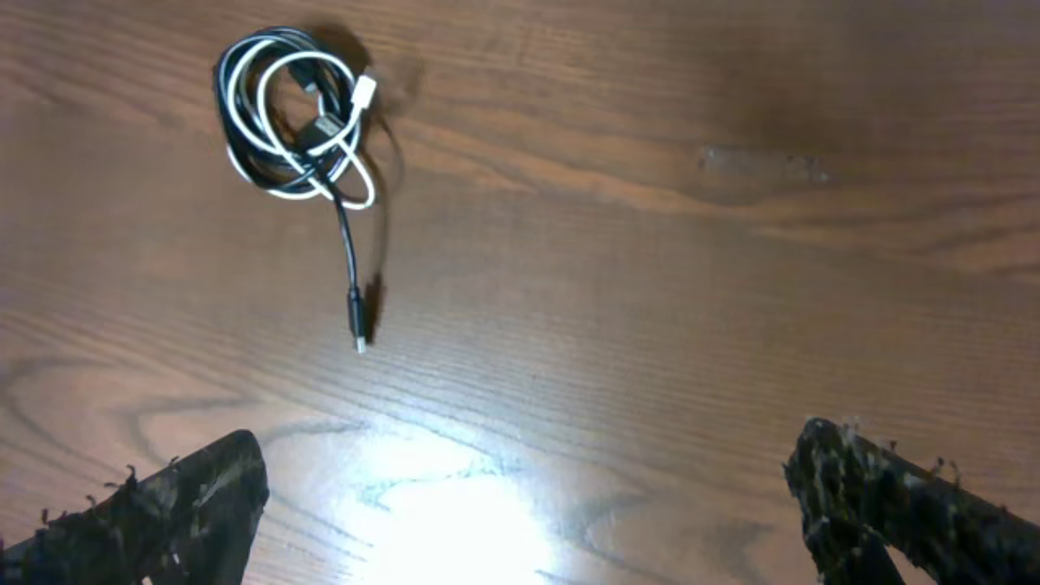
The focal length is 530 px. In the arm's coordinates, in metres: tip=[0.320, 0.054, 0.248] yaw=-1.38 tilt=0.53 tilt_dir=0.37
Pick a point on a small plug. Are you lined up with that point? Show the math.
Small plug: at (355, 303)
Spot straight below the gripper: (557, 380)
Offset right in the picture: about -0.132 m
Offset up in the picture: about 0.050 m
Picture right, in the arm's axes = (cos(yaw), sin(yaw)) = (cos(-1.38), sin(-1.38)) = (0.190, -0.982)
Picture up, in the arm's axes = (-sin(yaw), cos(yaw)) = (0.982, 0.190)
Move = offset right * picture right + offset up * picture up = -0.132 * (0.190, -0.982) + 0.050 * (0.982, 0.190) = (0.024, 0.139) m
New position = tip + move = (0.320, 0.054) + (0.024, 0.139) = (0.344, 0.193) m
Length of the move = sqrt(0.024^2 + 0.139^2) = 0.141 m
Lined up (within 0.02 m)? 0.141 >= 0.02, so no
